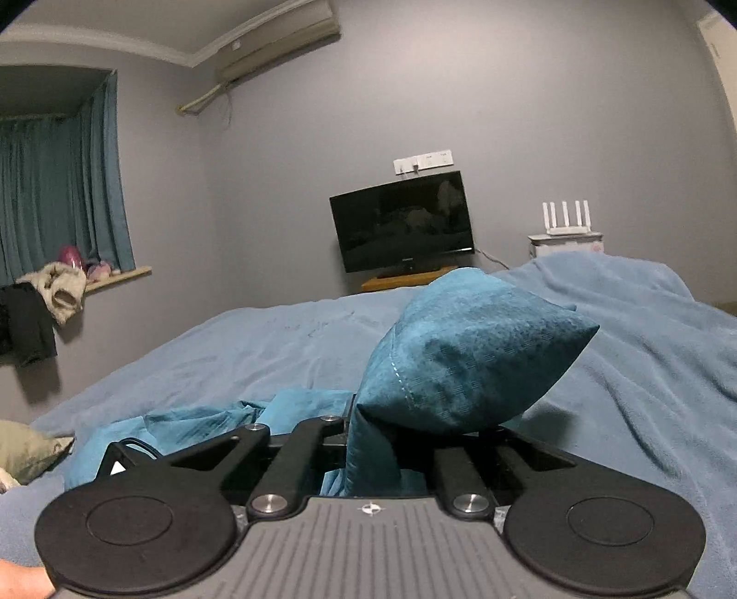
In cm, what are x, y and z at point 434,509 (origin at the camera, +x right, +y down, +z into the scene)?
(1.2, 3.6, 6.0)

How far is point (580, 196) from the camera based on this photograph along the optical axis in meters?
1.693

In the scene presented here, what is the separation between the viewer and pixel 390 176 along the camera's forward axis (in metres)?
2.045

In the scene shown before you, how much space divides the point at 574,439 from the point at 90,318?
233.6 cm

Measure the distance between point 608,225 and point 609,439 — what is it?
6.248 feet

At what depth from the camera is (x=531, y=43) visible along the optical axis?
147.5 cm

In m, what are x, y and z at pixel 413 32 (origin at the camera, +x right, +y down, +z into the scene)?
(0.281, -1.878, 1.686)

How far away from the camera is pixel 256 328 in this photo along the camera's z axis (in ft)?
3.736

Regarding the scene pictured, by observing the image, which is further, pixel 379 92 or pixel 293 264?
pixel 293 264

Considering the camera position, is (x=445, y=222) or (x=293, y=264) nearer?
(x=445, y=222)

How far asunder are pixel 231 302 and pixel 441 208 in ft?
5.937

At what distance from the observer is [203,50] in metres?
2.039

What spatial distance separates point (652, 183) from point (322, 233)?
2227 mm

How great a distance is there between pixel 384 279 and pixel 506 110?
1284 mm

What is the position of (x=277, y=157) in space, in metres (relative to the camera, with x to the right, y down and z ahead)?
(-0.663, -1.171, 2.241)

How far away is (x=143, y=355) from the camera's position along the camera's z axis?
1960mm

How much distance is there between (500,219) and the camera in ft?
6.236

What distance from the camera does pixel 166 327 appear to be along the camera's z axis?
7.042 feet

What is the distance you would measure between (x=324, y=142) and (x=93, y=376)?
2.115 meters

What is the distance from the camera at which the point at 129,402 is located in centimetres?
70.2
